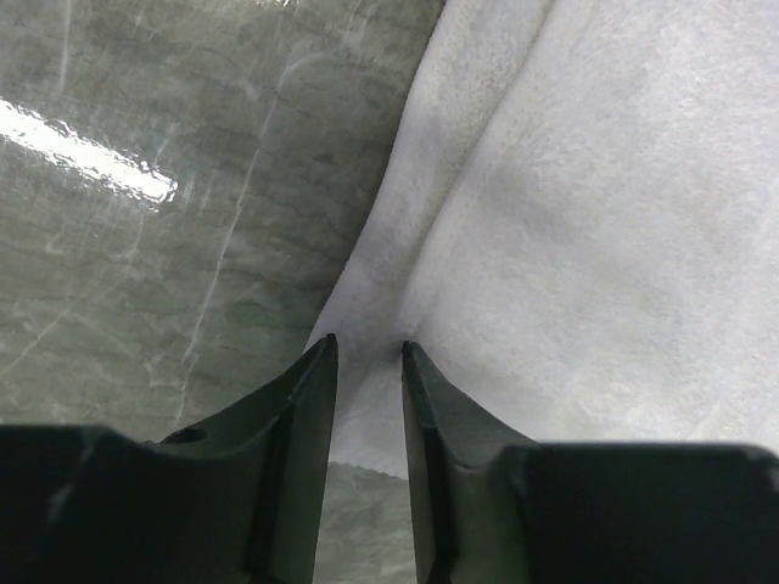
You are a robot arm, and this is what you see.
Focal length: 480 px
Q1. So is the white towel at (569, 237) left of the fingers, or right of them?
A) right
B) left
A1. A

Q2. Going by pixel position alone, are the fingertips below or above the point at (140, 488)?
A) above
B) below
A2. A

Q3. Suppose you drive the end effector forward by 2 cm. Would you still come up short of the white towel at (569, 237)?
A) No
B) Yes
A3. B

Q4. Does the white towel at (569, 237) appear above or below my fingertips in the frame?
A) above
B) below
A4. A

